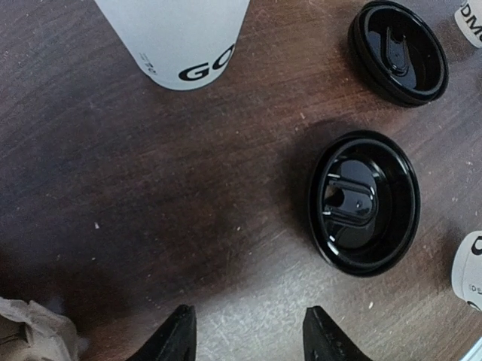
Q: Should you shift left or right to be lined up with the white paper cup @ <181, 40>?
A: left
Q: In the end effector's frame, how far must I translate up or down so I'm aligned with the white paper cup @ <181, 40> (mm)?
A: 105 up
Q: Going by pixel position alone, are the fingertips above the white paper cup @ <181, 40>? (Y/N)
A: N
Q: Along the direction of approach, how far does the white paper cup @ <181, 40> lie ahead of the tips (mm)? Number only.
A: 48
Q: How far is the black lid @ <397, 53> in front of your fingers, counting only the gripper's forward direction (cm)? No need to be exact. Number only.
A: 13
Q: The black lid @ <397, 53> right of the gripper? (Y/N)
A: Y
